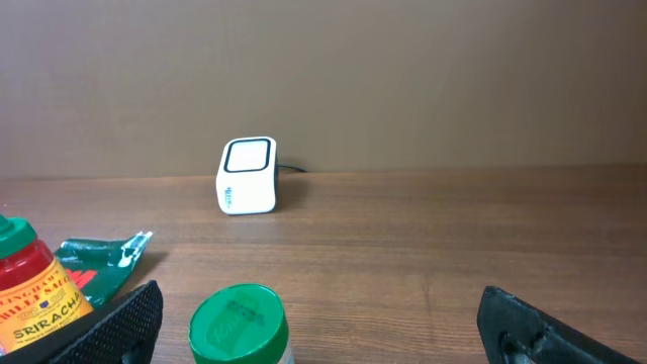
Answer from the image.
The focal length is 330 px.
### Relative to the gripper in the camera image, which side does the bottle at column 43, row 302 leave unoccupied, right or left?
right

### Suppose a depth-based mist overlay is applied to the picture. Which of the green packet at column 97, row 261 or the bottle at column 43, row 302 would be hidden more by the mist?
the green packet

